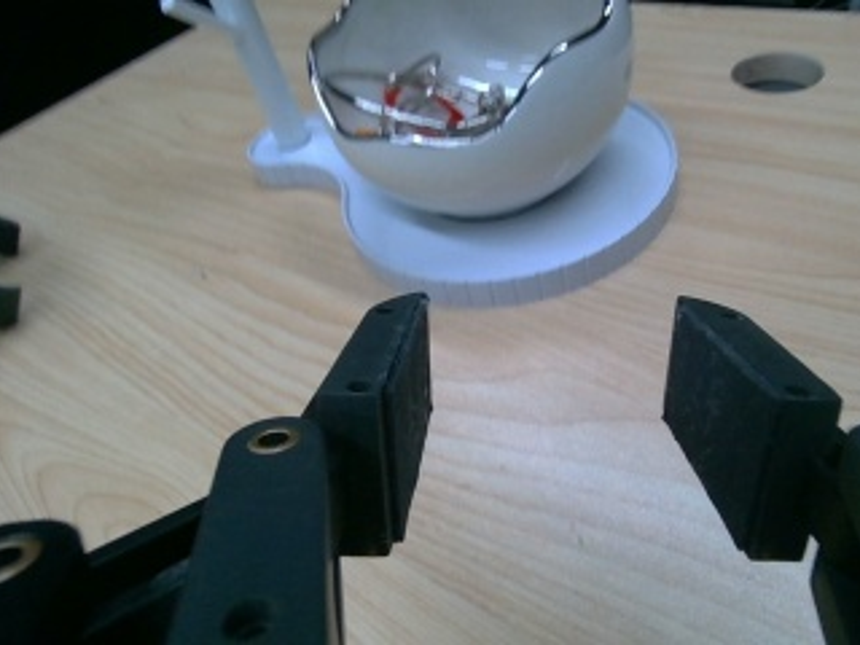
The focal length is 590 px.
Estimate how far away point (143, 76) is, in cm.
51.8
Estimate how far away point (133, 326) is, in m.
0.287
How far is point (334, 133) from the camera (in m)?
0.236
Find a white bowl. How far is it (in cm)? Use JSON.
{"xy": [471, 87], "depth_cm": 29.4}
